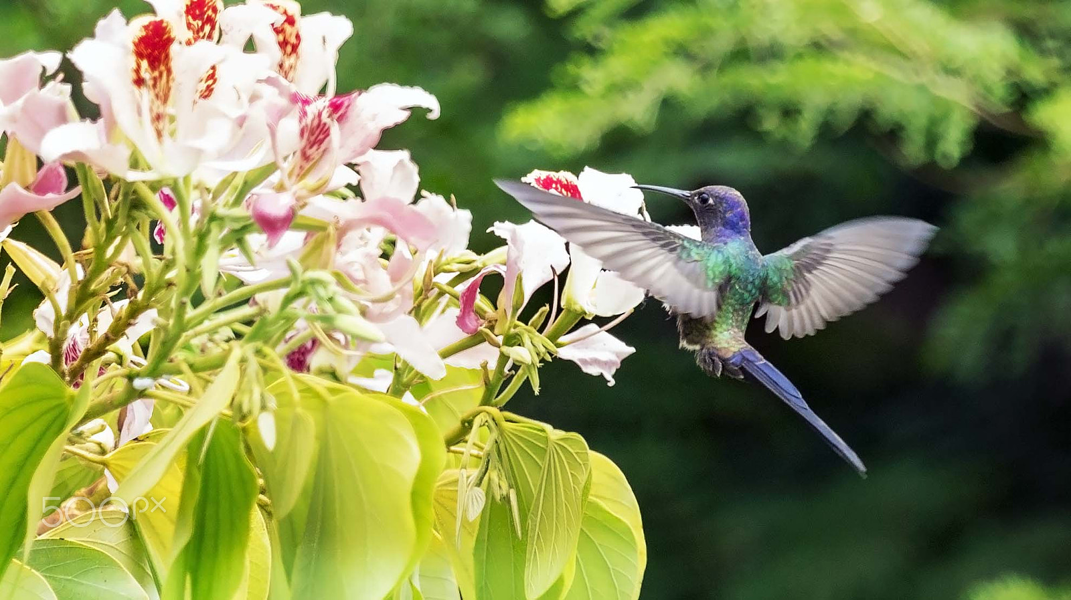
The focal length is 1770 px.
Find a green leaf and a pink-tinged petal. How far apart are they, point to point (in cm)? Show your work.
Green leaf: at (181, 433), depth ≈ 42.7 cm
Pink-tinged petal: at (375, 217), depth ≈ 46.4 cm
Offset in the image plane ≈ 6.9 cm
Depth offset = 46.4 - 42.7 = 3.7 cm
Total distance = √(offset in the image plane² + depth offset²) = √(6.9² + 3.7²) = 7.8 cm
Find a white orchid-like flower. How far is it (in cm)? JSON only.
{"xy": [584, 266], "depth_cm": 54.6}
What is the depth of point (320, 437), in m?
0.45
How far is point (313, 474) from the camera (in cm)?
45.2
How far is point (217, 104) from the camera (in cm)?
45.8
